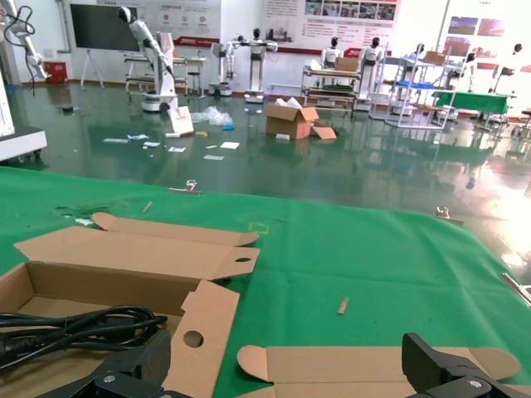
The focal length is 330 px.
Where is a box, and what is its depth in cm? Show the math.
Pixel: (288, 120)
Edges: (266, 120), (310, 124)
Apparent size = sqrt((310 - 266)^2 + (124 - 120)^2) = 44 px
Real size: about 58.5 cm
Distance = focal length * real size / apparent size = 330 * 58.5 / 44 = 438.8 cm
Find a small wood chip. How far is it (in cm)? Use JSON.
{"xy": [345, 300], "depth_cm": 46.1}
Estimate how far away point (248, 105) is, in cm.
593.0
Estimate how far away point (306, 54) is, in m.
5.851
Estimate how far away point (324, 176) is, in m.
3.216
